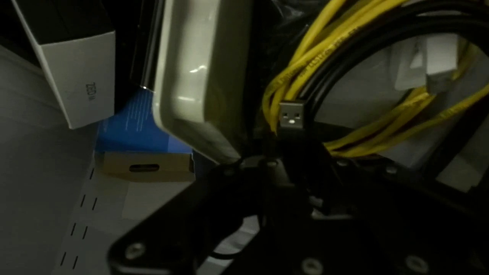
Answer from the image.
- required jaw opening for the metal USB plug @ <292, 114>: 1.3 cm.
